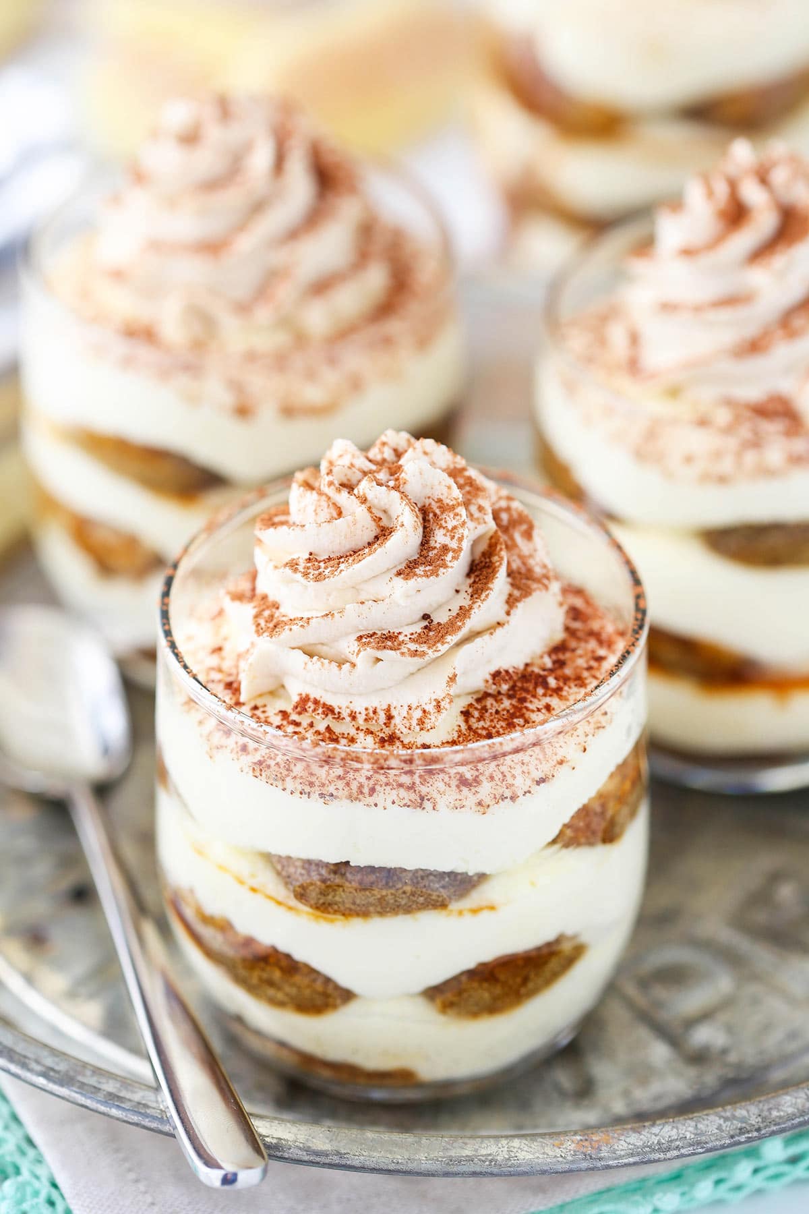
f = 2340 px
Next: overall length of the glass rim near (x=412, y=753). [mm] 73
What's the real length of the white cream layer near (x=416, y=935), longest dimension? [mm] 70
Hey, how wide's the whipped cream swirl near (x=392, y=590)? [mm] 49
